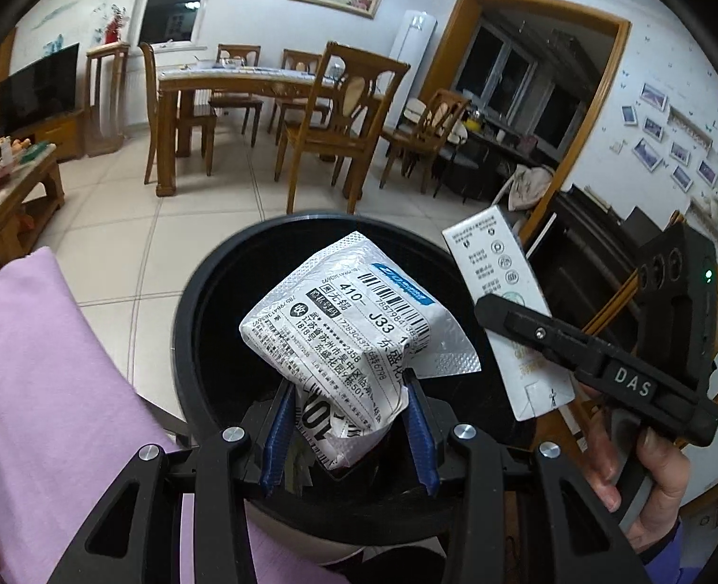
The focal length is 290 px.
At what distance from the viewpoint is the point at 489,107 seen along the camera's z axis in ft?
11.57

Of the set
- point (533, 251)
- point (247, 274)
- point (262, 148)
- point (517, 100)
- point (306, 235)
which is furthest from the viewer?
point (517, 100)

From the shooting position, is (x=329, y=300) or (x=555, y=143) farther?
(x=555, y=143)

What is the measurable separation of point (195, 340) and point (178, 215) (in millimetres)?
1599

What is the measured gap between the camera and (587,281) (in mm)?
1326

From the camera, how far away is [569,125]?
3.50 metres

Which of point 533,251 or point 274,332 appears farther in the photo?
point 533,251

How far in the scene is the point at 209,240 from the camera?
1.30 meters

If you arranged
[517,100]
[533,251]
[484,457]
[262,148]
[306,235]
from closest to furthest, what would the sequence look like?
[484,457]
[306,235]
[533,251]
[262,148]
[517,100]

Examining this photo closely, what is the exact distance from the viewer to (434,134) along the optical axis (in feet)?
7.70

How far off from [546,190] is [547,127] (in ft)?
9.88

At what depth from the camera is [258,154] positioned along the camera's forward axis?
2221 mm

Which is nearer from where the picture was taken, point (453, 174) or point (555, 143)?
point (453, 174)

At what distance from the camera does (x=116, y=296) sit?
0.90 meters

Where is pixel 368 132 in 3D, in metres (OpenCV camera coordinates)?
(0.061, -0.962, 1.583)

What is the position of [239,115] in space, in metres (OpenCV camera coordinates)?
(-1.279, -1.949, 2.596)

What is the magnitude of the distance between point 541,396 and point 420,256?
0.617ft

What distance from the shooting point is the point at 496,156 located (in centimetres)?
268.5

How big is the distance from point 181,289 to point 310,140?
3.232 ft

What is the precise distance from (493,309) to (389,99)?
1562mm

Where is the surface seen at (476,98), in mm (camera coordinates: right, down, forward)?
(1671, -2748, 3244)

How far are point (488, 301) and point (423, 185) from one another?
8.774 feet

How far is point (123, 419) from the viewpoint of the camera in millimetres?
101
